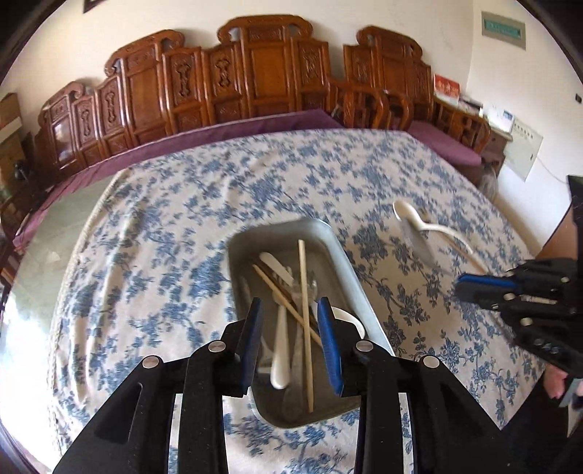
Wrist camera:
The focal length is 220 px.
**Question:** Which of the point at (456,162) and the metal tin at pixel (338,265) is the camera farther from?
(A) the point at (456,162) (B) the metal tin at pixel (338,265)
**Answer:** (A)

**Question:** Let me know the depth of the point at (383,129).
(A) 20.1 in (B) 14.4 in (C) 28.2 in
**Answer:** (C)

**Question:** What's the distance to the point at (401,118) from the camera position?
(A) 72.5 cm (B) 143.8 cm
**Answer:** (A)

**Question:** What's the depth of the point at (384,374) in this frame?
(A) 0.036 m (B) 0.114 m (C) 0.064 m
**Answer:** (C)

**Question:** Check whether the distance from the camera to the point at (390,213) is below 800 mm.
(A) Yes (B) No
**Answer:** (A)

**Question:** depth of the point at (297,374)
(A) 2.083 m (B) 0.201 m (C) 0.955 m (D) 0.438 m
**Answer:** (B)

